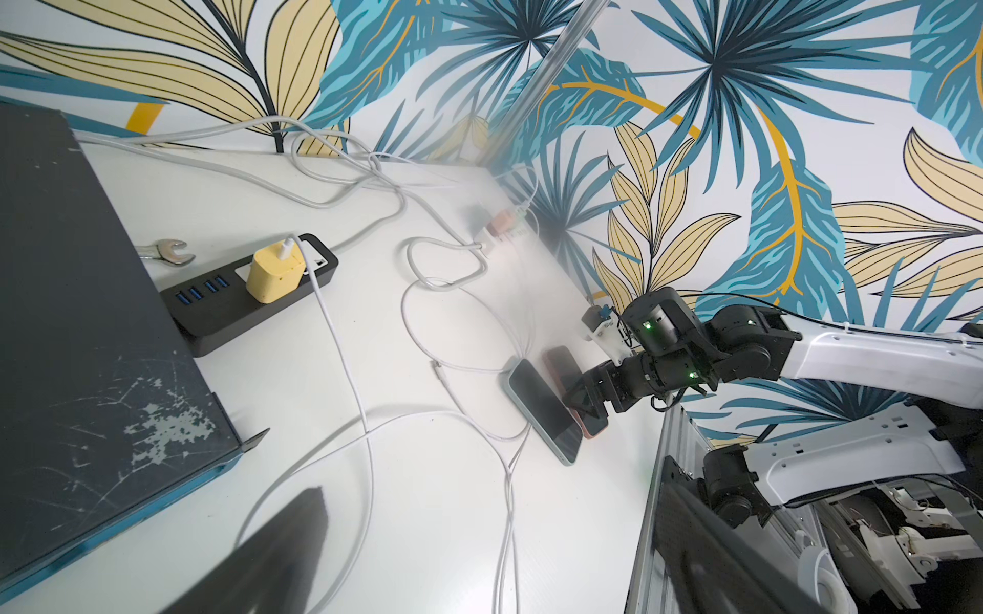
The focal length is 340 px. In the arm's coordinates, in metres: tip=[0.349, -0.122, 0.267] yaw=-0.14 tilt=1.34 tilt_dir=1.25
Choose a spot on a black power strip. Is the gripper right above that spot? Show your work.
Black power strip: pixel (213, 308)
Spot straight below the gripper: (270, 612)
Error right in the image: about -0.126 m
Error up in the image: about 0.172 m
Image right, in the arm's axes = (cos(yaw), sin(yaw)) = (cos(-0.14), sin(-0.14)) = (0.990, -0.140)
Image up, in the arm's axes = (-sin(yaw), cos(yaw)) = (0.140, 0.990)
Move = error right * image right + error up * image up = -0.126 * (0.990, -0.140) + 0.172 * (0.140, 0.990) = (-0.101, 0.188) m
Target = tip + move = (0.349, -0.122) + (-0.101, 0.188) = (0.248, 0.066) m
Length of the move = sqrt((-0.101)^2 + 0.188^2) = 0.213 m
Lined up (within 0.02 m)? 0.213 >= 0.02, so no
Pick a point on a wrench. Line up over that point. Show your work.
Wrench: pixel (162, 250)
Spot straight below the gripper: (270, 612)
Error right in the image: about -0.190 m
Error up in the image: about 0.222 m
Image right, in the arm's axes = (cos(yaw), sin(yaw)) = (cos(-0.14), sin(-0.14)) = (0.990, -0.140)
Image up, in the arm's axes = (-sin(yaw), cos(yaw)) = (0.140, 0.990)
Move = error right * image right + error up * image up = -0.190 * (0.990, -0.140) + 0.222 * (0.140, 0.990) = (-0.157, 0.246) m
Target = tip + move = (0.349, -0.122) + (-0.157, 0.246) = (0.192, 0.124) m
Length of the move = sqrt((-0.157)^2 + 0.246^2) = 0.292 m
Lined up already (within 0.02 m)? 0.292 >= 0.02, so no
